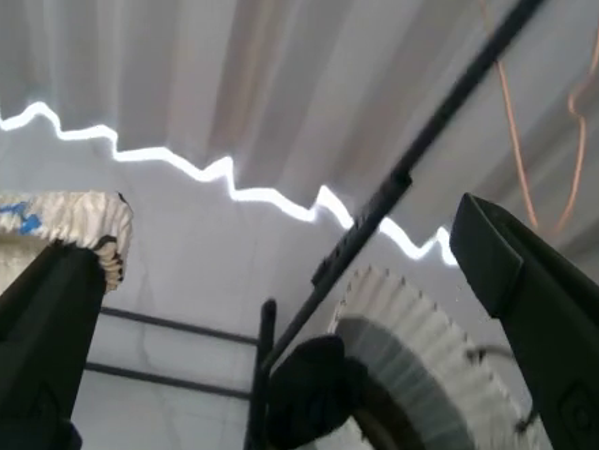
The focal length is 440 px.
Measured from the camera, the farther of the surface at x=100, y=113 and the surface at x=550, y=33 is the surface at x=100, y=113.
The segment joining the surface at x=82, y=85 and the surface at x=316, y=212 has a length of 74 centimetres.
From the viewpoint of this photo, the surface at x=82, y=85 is 107 centimetres away.
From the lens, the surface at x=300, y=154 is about 119 centimetres away.
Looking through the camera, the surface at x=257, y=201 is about 134 centimetres away.
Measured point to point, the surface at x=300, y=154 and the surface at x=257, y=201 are 23 centimetres apart.
